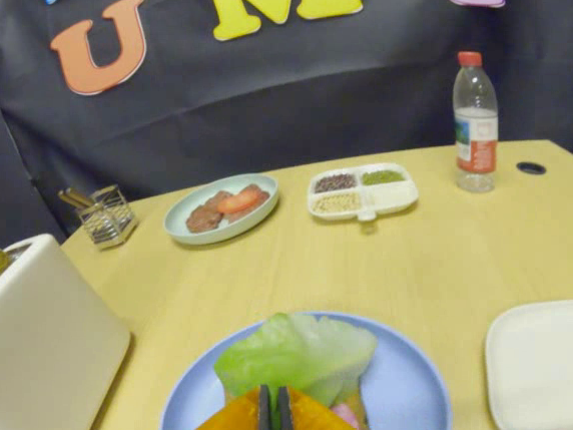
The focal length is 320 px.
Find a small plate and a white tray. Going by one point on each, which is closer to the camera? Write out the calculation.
Small plate: at (173, 222), depth ≈ 54.9 cm
White tray: at (387, 196), depth ≈ 44.4 cm
Comparison: 44.4 < 54.9
Closer: white tray
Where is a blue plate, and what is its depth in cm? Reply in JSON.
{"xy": [401, 385], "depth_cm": 20.3}
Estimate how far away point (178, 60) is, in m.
0.638
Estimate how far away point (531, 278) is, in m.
0.265
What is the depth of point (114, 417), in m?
0.236
